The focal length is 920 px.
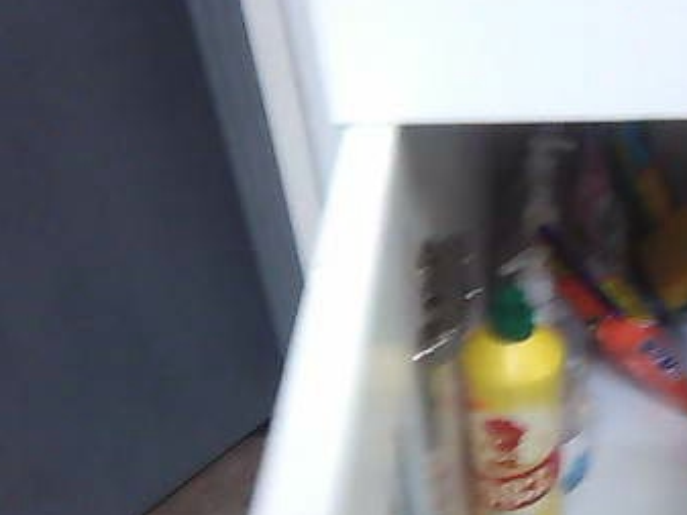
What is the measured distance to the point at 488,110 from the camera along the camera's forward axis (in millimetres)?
363

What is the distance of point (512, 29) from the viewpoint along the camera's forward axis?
34.2cm

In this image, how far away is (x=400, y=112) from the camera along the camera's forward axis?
0.373 m

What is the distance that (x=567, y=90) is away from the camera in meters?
0.350

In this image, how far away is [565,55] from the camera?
342 mm
